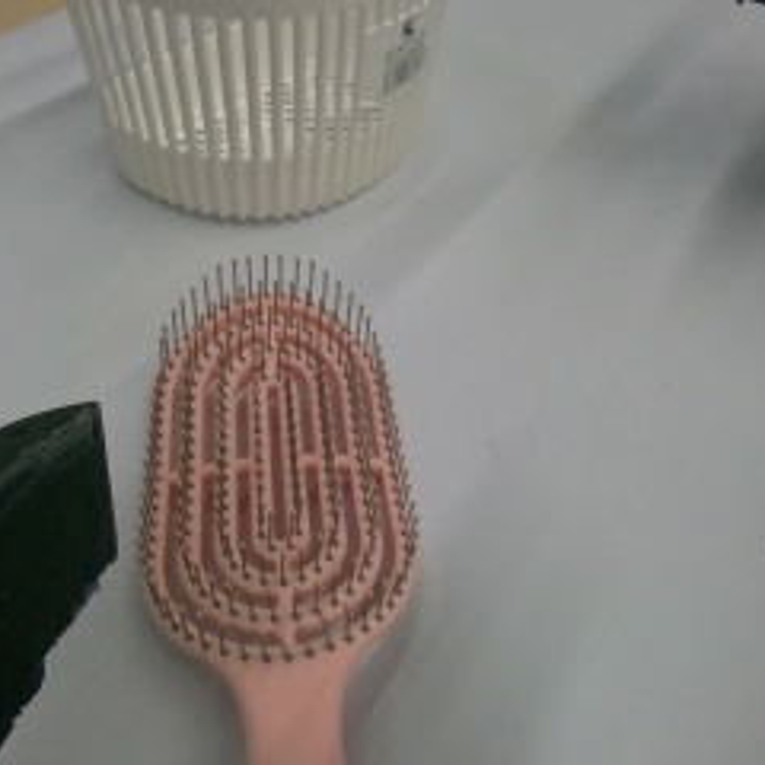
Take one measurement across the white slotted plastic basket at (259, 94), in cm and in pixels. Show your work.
True span ≈ 12.6 cm
Edges: (103, 109), (422, 109)
Apparent span = 422 - 103 = 319 px
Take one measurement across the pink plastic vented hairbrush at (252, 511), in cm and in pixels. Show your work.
True span ≈ 7.3 cm
Edges: (145, 511), (412, 511)
Apparent span = 412 - 145 = 267 px
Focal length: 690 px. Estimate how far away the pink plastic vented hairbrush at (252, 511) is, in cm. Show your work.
Depth = focal length · true span / apparent span = 690 · 7.3 / 267 = 18.9 cm
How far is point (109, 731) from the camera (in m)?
0.16
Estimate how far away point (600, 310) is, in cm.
26.7
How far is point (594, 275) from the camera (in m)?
0.28
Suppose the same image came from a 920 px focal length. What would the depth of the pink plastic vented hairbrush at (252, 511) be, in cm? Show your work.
Depth = focal length · true span / apparent span = 920 · 7.3 / 267 = 25.2 cm
